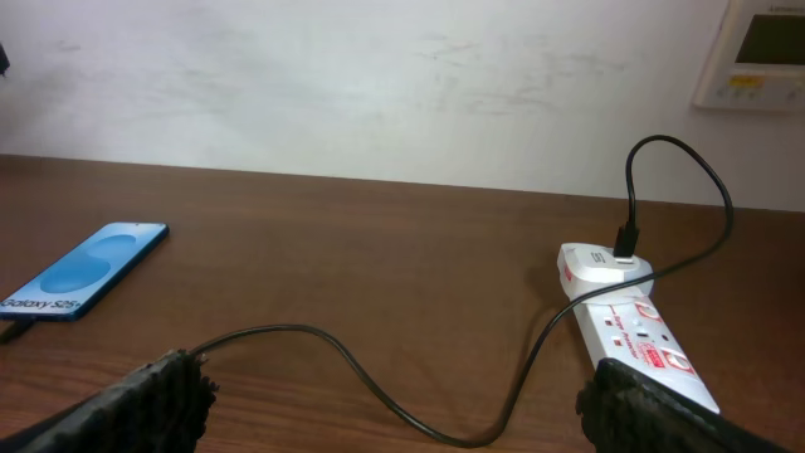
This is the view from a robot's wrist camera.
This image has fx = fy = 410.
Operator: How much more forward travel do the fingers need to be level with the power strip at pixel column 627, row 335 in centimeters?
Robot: 18.2
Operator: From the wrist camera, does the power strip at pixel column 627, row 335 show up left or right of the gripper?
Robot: right
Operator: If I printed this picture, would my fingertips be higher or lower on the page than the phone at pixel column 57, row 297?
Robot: Lower.
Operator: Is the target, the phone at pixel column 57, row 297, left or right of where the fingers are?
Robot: left
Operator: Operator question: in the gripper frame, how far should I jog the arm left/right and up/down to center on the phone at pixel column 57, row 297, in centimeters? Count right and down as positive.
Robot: -30.2, 13.4
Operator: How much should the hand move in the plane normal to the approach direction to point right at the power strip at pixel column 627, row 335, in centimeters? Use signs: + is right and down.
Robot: 17.7, 13.9
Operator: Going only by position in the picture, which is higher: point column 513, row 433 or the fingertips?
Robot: The fingertips.
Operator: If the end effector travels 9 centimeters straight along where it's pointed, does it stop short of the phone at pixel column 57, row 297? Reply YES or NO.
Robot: YES.
